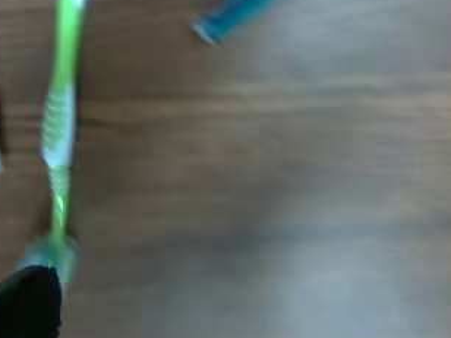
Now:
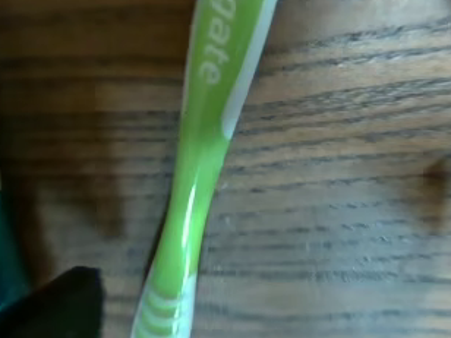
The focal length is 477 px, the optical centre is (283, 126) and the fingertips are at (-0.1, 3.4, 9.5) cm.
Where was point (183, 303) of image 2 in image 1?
[66, 97]
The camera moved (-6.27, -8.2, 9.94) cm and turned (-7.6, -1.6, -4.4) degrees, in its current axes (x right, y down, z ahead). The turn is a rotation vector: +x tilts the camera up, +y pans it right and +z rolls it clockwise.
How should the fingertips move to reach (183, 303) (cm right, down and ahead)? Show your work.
Same point in image 1: (66, 97)
Lens distortion: small
With the camera's turn undone = (66, 97) rotated by (7.6, 1.6, 4.4) degrees = (83, 17)
Shift in y = 17 - 303 = -286 px
Pixels from centre = 17 - 126 = -109 px
Depth = (focal length * move down - pixels from centre * move ahead) / shift = (477 * (-8.2) - (-109) * 9.94) / (-286) = (-3911.4 - (-1083.46)) / (-286) = -2827.94 / (-286) = 9.9 cm
Right of the camera = (x - centre x) * depth / focal length = (183 - 283) * 9.9 / 477 = -2.1 cm
Down from the camera = (y - centre y) * depth / focal length = (303 - 126) * 9.9 / 477 = 3.7 cm
From the fingertips = (right, down, depth) - fingertips = (-2.1, 3.7, 9.9) - (-0.1, 3.4, 9.5) = (-2.0, 0.3, 0.4) cm
Would the fingertips close on that exact spot? yes
